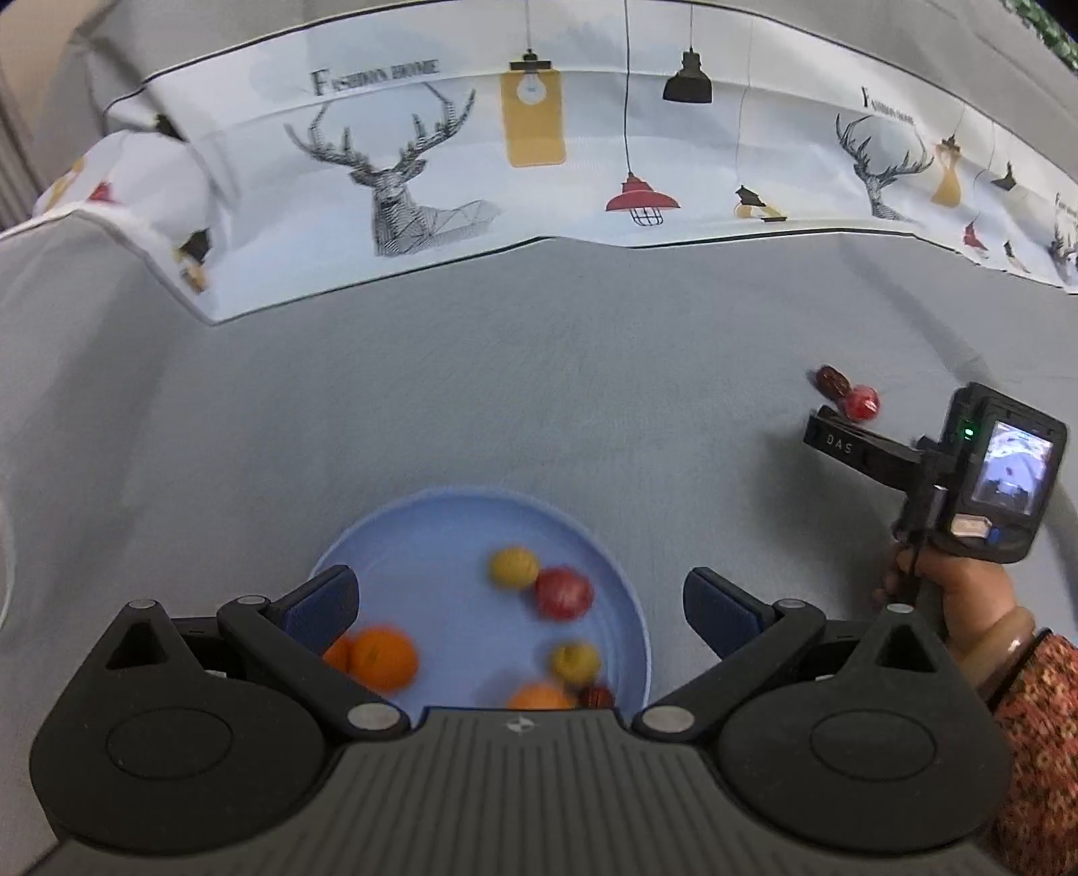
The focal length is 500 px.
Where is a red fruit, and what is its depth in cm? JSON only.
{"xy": [563, 591], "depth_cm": 26.1}
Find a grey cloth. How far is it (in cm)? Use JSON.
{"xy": [188, 463], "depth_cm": 30.6}
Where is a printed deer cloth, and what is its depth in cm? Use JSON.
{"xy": [342, 150], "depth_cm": 41.1}
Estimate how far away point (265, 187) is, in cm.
39.8
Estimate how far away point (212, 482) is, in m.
0.305
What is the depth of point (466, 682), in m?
0.251
